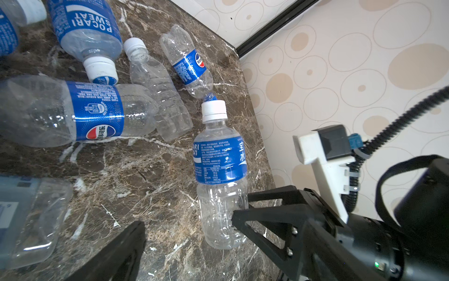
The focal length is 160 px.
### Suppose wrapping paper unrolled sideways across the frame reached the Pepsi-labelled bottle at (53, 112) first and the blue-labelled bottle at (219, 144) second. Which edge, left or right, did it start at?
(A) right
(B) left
B

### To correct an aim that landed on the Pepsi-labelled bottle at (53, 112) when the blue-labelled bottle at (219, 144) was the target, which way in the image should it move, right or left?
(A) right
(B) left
A

